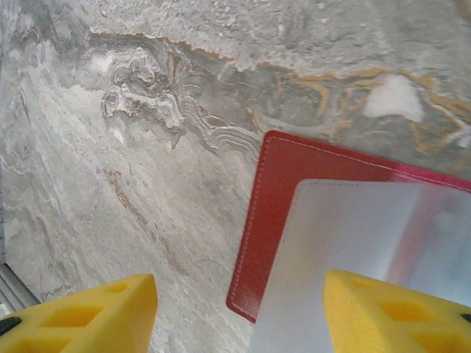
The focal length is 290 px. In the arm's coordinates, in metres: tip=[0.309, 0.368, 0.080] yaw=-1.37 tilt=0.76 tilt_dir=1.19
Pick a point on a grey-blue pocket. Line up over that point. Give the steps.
Grey-blue pocket: pixel (353, 235)
Where the gripper would land: (312, 244)
Error right in the image ~ 0.019 m
Error up in the image ~ 0.007 m
Image right, in the arm's axes = (cos(yaw), sin(yaw)) = (cos(-1.37), sin(-1.37)) = (0.199, -0.980)
Image up, in the arm's axes = (-sin(yaw), cos(yaw)) = (0.980, 0.199)
Move = error right * image right + error up * image up = 0.019 * (0.199, -0.980) + 0.007 * (0.980, 0.199) = (0.011, -0.017) m
Target = tip + move = (0.309, 0.368) + (0.011, -0.017) = (0.320, 0.351) m
Distance to move = sqrt(0.011**2 + (-0.017)**2) = 0.02025 m
Lined up before the move (within 0.02 m)? 0.02025 >= 0.02, so no
